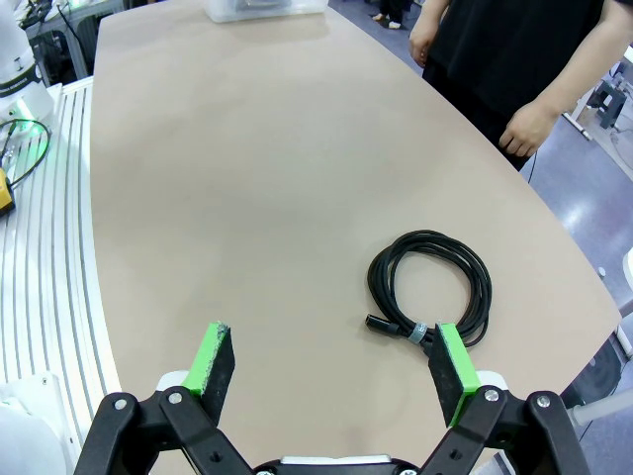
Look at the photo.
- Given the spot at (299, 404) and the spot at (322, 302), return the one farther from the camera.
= spot at (322, 302)
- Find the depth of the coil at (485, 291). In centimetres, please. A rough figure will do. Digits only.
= 35
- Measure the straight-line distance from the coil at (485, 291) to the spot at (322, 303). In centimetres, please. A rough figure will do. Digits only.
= 18
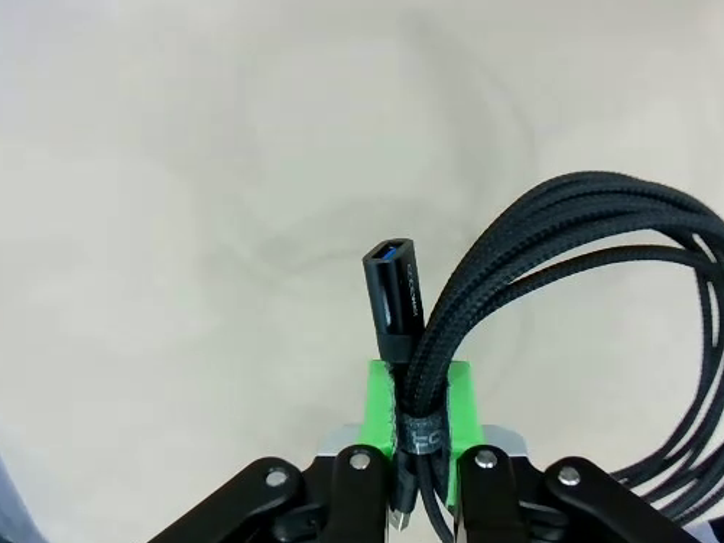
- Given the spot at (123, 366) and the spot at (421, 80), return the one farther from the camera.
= spot at (123, 366)
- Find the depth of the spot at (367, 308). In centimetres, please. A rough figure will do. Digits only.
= 25
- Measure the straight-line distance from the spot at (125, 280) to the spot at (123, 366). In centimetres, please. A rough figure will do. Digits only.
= 5
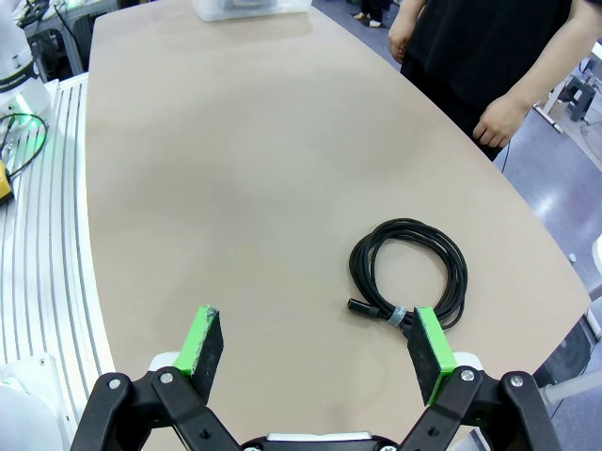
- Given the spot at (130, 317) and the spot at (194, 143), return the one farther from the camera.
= spot at (194, 143)
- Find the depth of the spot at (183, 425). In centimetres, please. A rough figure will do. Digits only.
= 7
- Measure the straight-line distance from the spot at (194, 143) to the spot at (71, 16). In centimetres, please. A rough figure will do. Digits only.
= 165
